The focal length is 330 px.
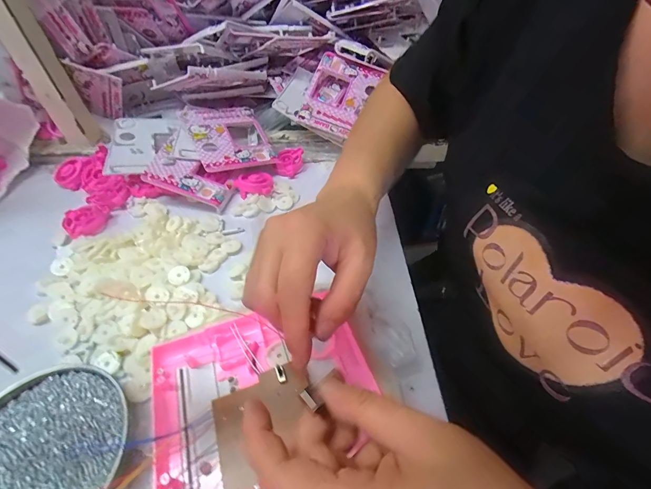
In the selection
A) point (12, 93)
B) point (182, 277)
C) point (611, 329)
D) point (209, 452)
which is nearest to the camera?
point (611, 329)

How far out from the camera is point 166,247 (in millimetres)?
386

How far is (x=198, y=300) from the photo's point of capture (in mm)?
345

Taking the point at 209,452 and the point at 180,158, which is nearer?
the point at 209,452

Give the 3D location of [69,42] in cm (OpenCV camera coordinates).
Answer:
(-36.5, -28.7, 46.8)

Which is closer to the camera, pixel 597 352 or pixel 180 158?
pixel 597 352

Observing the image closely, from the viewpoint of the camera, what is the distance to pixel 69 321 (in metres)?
0.338

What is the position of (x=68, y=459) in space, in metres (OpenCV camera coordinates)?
(-0.198, 0.166, 0.253)

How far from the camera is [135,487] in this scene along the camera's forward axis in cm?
24.9

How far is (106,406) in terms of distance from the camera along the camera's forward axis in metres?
0.271

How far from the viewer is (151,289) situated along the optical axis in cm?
35.1

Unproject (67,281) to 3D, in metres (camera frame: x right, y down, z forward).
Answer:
(-0.294, 0.042, 0.374)

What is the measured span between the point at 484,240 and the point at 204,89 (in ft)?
1.731

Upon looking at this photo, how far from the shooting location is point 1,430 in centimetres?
26.1

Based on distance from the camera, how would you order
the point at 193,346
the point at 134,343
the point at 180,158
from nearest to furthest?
the point at 193,346 < the point at 134,343 < the point at 180,158

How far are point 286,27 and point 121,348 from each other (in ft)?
1.855

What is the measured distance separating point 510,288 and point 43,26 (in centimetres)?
59.3

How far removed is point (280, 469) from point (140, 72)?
64.4 centimetres

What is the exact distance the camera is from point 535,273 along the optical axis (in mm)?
192

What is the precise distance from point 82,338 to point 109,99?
418 millimetres

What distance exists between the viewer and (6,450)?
0.252 metres

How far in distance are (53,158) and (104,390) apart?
45.0 centimetres

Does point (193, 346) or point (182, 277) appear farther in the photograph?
point (182, 277)
